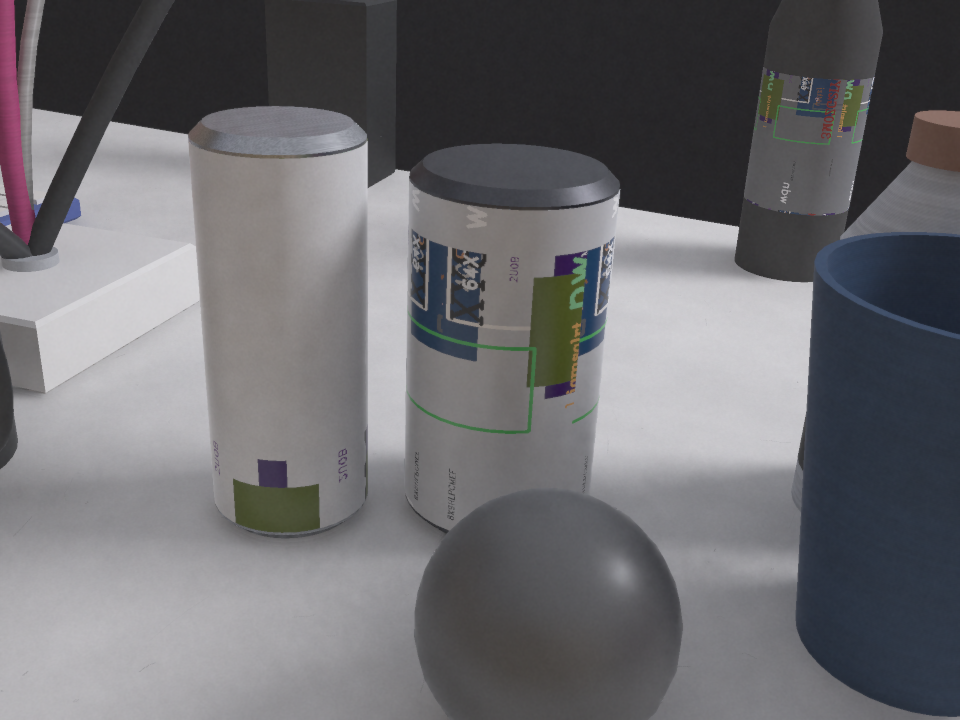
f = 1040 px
Under 30 centimeters from the camera, the ball at pixel (548, 613)? True or false? -> true
Length of the straight line joining the can at pixel (504, 323) and the ball at pixel (548, 613) (centimetres)? Leave out the unit. -> 10.6
Can you tell how far the point at (210, 249) is from the camera (centimetres)? Leave out the unit. -> 30.9
distance from the point at (377, 310) to the point at (344, 294) (centimetres)? Leave out the unit. -> 21.8
How much more remote from the camera is the point at (393, 313) than the point at (599, 344) (centimetres)? Leave out the unit. -> 19.9
